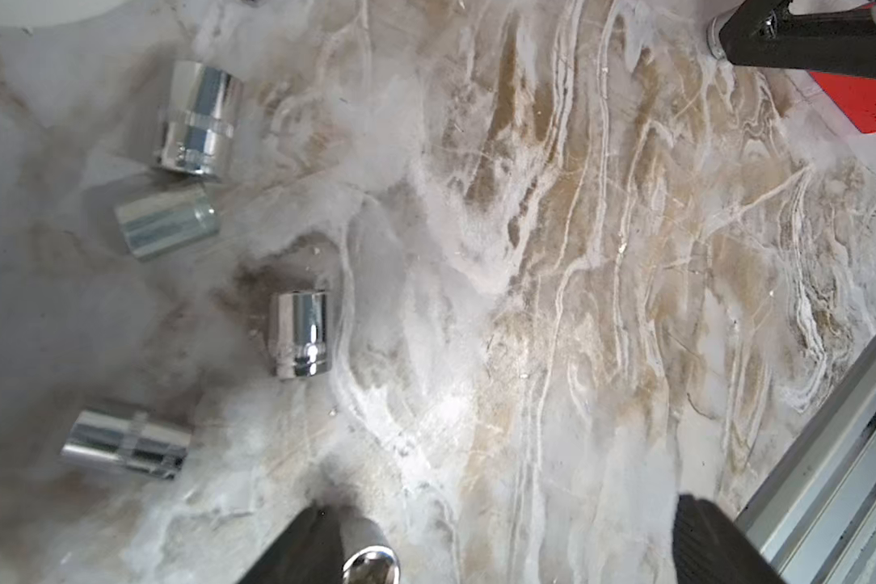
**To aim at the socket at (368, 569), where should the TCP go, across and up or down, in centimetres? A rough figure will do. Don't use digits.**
four centimetres to the left / five centimetres down

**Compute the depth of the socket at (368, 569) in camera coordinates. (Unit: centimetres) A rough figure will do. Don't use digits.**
fourteen centimetres

